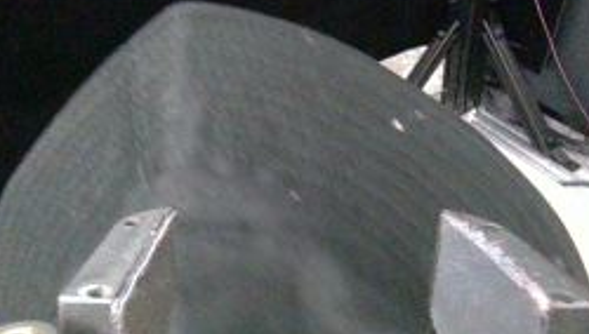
From the viewpoint of this shot, is the point at (465, 85) under 2.6 m away?
[A] No
[B] Yes
=> B
farther from camera: the point at (568, 31) than the point at (88, 19)?
[A] No
[B] Yes
=> B
From where the camera stands, is the point at (69, 27) or the point at (545, 27) closer?
[A] the point at (69, 27)
[B] the point at (545, 27)
=> A
Am I right that the point at (467, 1) is closer to the camera than the point at (5, 102), or not?
[A] No
[B] Yes
=> A
